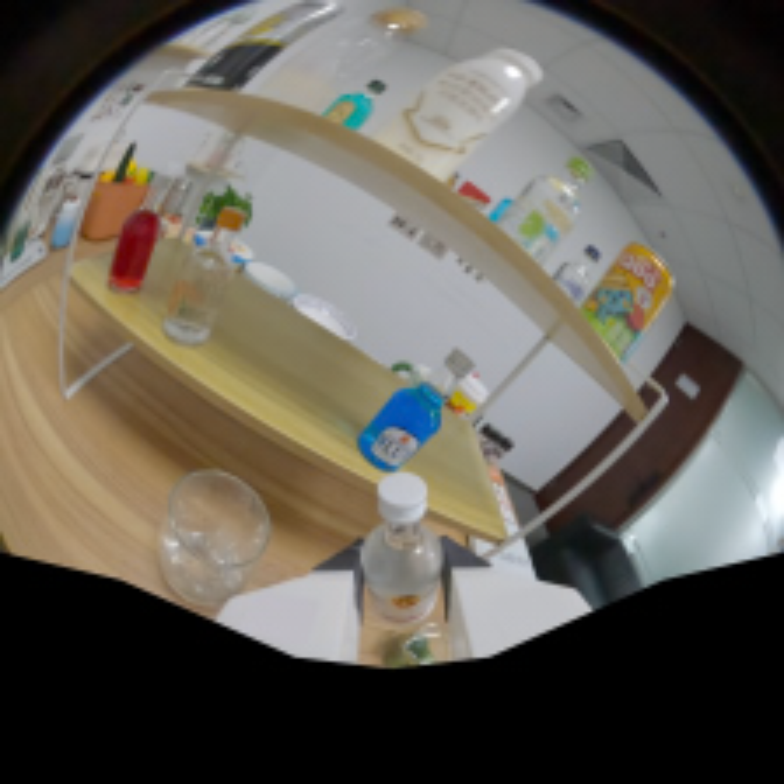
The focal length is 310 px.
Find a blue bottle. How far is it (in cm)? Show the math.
Location: (404, 428)
Edge pixels: (368, 459), (467, 360)
Apparent size = √((467 − 368)² + (459 − 360)²) = 140 px
Actual size ≈ 9.7 cm
Depth = focal length × actual size / apparent size = 310 × 9.7 / 140 = 21.5 cm
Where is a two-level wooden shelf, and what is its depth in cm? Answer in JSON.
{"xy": [264, 351], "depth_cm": 23.6}
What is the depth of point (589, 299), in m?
0.181
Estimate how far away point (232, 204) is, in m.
1.011
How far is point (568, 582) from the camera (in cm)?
120.1
